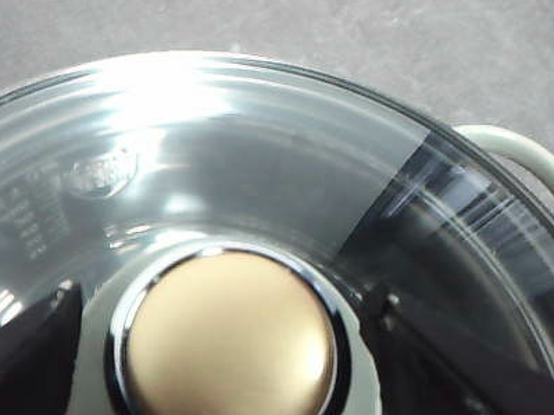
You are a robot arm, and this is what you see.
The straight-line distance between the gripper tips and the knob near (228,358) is 19mm.
